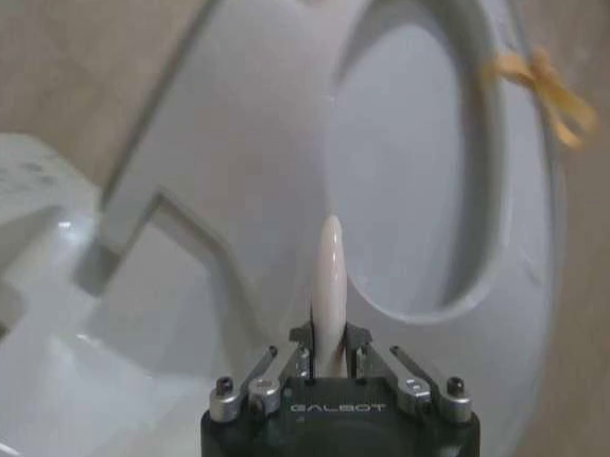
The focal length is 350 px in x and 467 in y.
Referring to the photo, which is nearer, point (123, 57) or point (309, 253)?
point (309, 253)

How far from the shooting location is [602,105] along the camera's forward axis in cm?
76.7

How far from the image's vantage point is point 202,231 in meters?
0.247

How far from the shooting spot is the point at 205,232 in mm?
248

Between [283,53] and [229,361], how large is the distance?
0.179 m

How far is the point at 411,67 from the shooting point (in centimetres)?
38.3

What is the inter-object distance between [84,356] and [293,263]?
14.3cm

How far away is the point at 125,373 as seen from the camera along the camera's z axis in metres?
0.232

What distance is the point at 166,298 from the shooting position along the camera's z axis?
0.245 m

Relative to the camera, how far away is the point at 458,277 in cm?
33.2

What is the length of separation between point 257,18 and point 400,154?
0.187 metres

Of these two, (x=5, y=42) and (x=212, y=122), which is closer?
(x=212, y=122)

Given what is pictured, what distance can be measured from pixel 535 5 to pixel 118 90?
0.919 m

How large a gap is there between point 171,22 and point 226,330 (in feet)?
1.448

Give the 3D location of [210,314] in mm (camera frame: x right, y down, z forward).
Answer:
(-70, 47, 255)

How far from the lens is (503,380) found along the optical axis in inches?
12.56

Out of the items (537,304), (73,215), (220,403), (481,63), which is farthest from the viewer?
(481,63)

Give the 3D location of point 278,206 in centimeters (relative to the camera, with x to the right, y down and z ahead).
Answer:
(-2.0, -1.2, 25.0)

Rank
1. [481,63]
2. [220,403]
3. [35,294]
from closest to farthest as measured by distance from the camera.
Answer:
[220,403] → [35,294] → [481,63]

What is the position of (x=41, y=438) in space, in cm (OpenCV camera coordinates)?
(-13.7, 8.2, 18.1)

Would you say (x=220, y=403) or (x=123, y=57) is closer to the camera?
(x=220, y=403)

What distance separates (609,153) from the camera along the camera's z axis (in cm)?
69.9

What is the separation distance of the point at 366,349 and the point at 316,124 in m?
0.132
